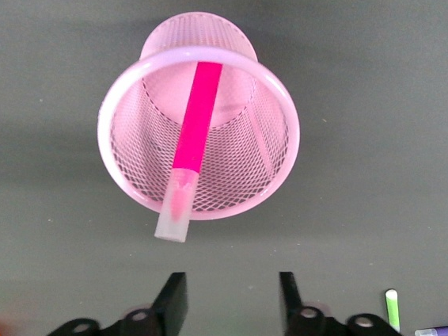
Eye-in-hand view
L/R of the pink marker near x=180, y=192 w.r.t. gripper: left
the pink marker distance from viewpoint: 14.6 cm
